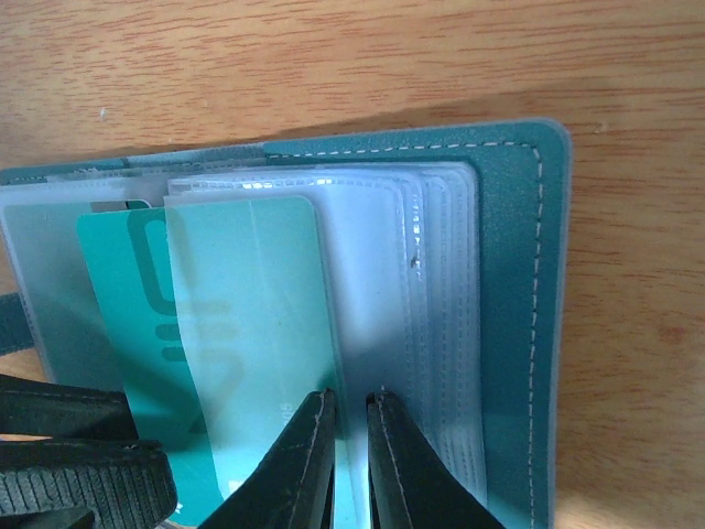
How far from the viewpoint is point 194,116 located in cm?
10.1

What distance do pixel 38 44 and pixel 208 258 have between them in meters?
0.084

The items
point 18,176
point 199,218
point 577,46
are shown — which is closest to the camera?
point 577,46

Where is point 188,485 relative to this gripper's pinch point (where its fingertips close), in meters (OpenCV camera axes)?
(-0.043, 0.025, 0.018)

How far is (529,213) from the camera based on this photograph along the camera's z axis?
7.4cm

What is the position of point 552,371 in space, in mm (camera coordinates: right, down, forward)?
(38, 21, 81)

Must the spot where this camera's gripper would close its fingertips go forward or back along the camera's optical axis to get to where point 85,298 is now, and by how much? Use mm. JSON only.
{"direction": "forward", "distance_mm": 26}

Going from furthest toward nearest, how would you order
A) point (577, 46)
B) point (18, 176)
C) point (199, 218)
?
point (18, 176) > point (199, 218) > point (577, 46)

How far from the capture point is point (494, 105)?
74 millimetres

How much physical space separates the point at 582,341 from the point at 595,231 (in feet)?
0.068

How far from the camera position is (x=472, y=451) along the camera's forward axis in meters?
0.089

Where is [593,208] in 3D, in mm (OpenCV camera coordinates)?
(41, -9, 72)

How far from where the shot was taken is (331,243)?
83 millimetres

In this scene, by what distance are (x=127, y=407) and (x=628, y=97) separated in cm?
12.8

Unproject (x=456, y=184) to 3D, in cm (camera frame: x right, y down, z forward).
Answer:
(1.8, -1.3, 7.4)

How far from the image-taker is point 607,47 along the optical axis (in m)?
0.065

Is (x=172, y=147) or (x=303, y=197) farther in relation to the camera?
(x=172, y=147)

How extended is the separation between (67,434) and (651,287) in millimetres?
134

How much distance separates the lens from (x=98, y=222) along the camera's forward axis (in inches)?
3.73

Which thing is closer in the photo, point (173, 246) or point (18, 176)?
point (173, 246)

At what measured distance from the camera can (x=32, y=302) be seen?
13.3cm

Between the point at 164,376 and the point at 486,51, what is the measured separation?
97mm

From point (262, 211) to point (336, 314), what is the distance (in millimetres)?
25

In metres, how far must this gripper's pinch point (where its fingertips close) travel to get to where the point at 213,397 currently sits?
0.033

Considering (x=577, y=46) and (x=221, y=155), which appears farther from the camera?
(x=221, y=155)

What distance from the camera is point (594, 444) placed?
8.4cm

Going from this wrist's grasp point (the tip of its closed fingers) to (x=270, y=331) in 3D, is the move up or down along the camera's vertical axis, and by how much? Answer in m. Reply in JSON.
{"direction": "up", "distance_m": 0.019}
